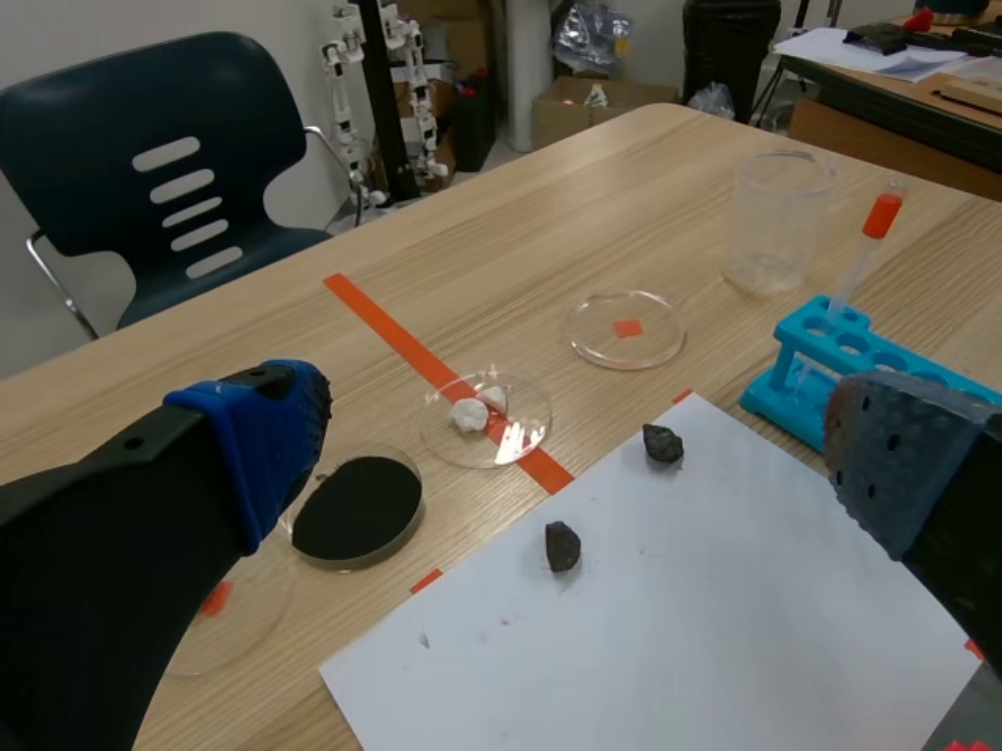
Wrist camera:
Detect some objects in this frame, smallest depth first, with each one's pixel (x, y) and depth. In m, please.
test tube with orange cap: [886, 207], 0.310 m
white paper sheet: [728, 600], 0.325 m
black rock: [562, 546], 0.336 m
clear petri dish: [254, 596], 0.345 m
petri dish with black powder: [357, 513], 0.378 m
blue test tube rack: [846, 346], 0.380 m
black rock: [661, 443], 0.384 m
clear petri dish: [504, 441], 0.416 m
white rock: [468, 413], 0.418 m
white rock: [495, 398], 0.431 m
clear plastic beaker: [782, 197], 0.447 m
clear petri dish: [636, 329], 0.489 m
white paper sheet: [827, 46], 0.932 m
dark blue chair: [163, 158], 0.979 m
black trash bin: [727, 43], 2.095 m
cardboard box: [442, 93], 2.262 m
cardboard box: [559, 113], 2.290 m
cardboard box: [445, 155], 2.325 m

